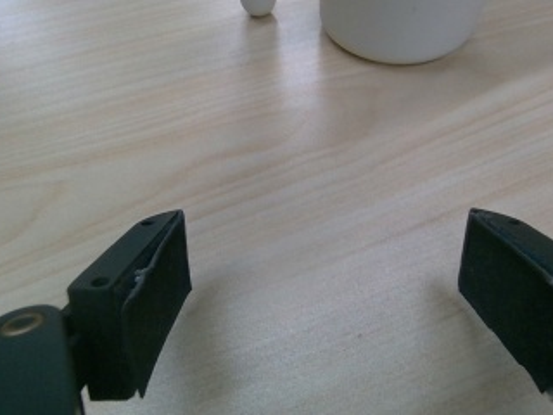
Of the two, the point at x=327, y=294 and the point at x=42, y=35, the one nearest the camera is the point at x=327, y=294.
From the viewpoint of this photo, the point at x=258, y=344 is 10.4 cm away.
Between the point at x=114, y=123 and the point at x=470, y=165, the greater distance from the camera belongs to the point at x=114, y=123.
The point at x=49, y=57 has a depth from the camera of 17.8 cm.
Seen from the camera, the point at x=206, y=64 lies at a depth of 16.8 cm.
